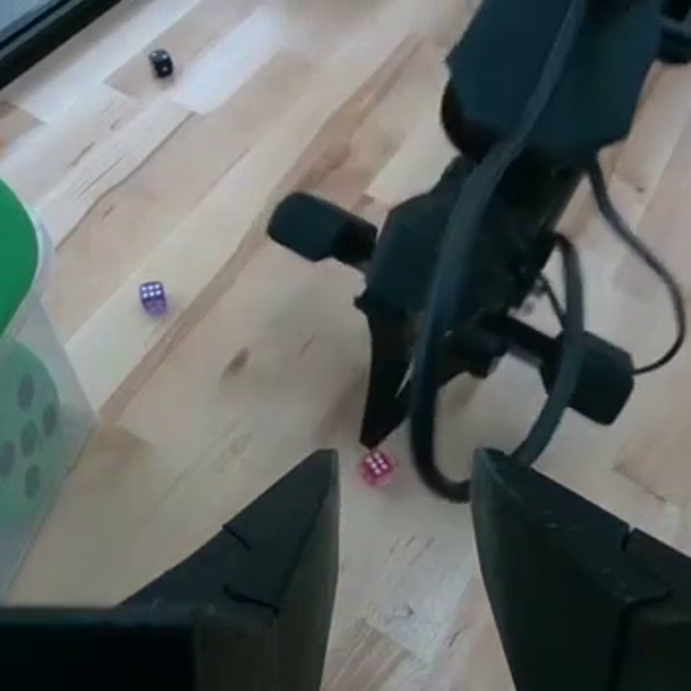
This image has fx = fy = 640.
> If the small translucent pink die at (375,465) were stacked directly on top of the tiny purple die at (152,288), which way would the small translucent pink die at (375,465) have to shift sideways in the image: left or right?
Options: left | right
left
> If a cover slid in from the right edge of the image, would the small translucent pink die at (375,465) be hidden before or after the tiny purple die at (152,288)?
Options: before | after
before
> Sweeping your gaze down the frame from its upper edge, which would you notice first, the tiny purple die at (152,288) or the small translucent pink die at (375,465)?
Options: the tiny purple die | the small translucent pink die
the tiny purple die
